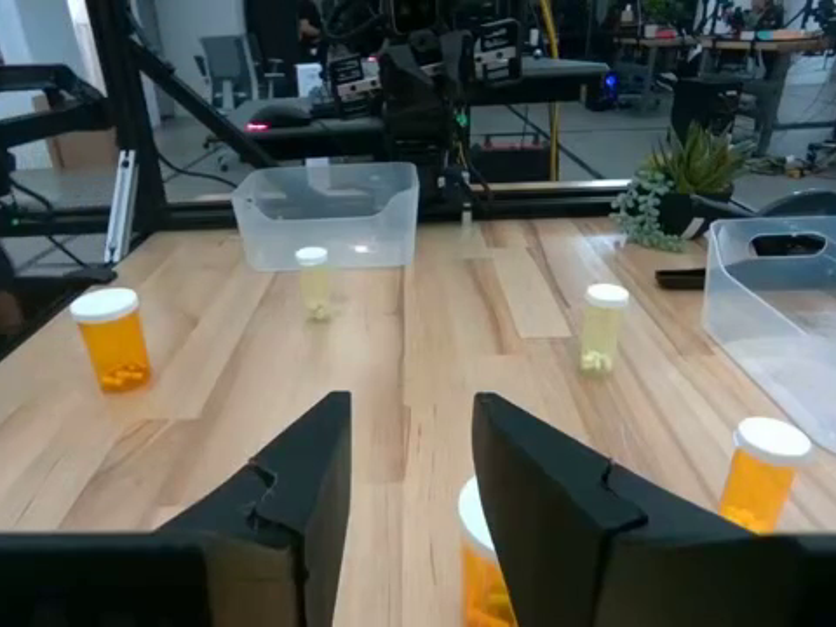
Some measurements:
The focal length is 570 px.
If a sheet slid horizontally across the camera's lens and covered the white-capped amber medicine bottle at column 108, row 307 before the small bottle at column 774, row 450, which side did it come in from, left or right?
Left.

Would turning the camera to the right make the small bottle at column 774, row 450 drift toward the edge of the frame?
No.

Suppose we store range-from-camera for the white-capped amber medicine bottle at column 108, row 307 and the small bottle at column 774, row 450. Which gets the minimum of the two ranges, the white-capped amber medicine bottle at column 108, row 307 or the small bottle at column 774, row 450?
The small bottle.

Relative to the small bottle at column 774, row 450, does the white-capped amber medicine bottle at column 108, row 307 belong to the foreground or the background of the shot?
The background.

